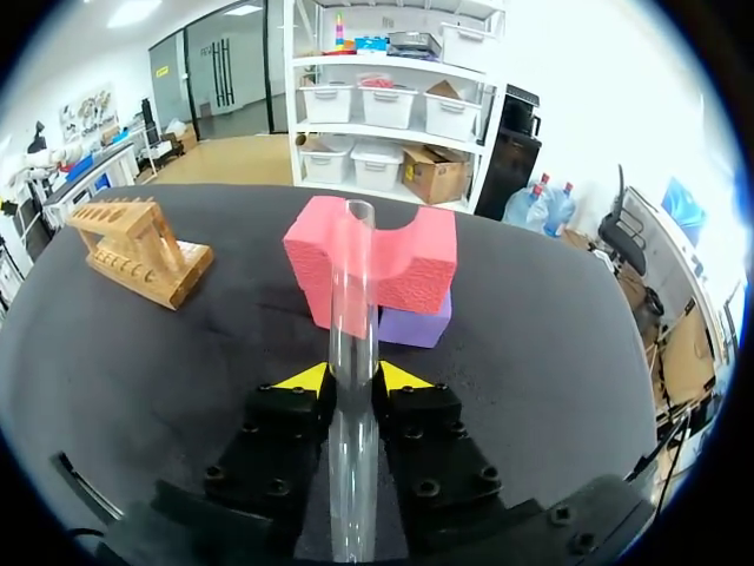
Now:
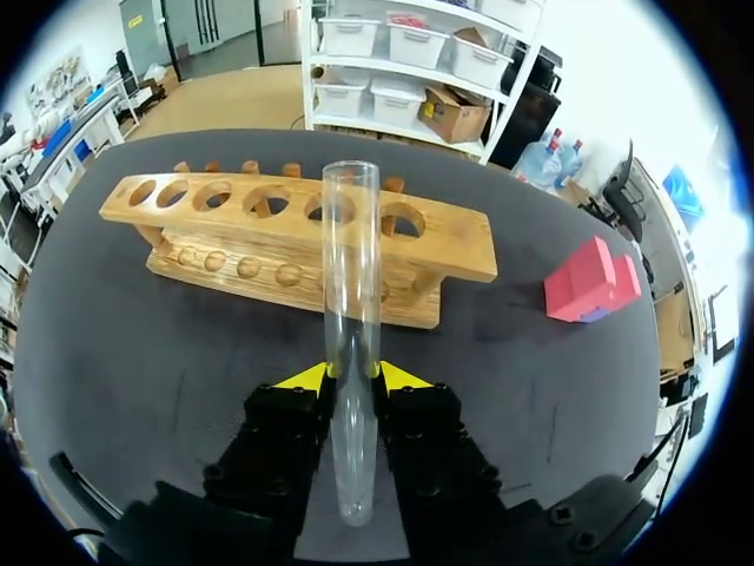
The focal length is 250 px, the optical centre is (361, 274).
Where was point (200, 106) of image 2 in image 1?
[212, 167]
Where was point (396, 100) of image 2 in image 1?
[374, 164]
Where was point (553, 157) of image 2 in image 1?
[537, 203]
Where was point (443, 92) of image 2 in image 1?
[420, 152]
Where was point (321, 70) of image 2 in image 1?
[304, 137]
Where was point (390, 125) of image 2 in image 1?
[371, 190]
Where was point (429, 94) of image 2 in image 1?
[405, 156]
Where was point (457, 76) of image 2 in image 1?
[429, 132]
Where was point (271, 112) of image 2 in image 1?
[271, 179]
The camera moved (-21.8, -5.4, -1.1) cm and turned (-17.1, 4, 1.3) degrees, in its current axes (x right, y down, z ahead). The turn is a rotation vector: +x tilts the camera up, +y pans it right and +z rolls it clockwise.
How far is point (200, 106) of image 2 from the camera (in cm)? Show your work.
Match in image 1: (212, 167)
Lens distortion: too large to triangulate
Estimated depth ≈ 169.6 cm
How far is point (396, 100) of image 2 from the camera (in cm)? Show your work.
Match in image 1: (374, 164)
Lens distortion: too large to triangulate
Estimated depth ≈ 110.8 cm
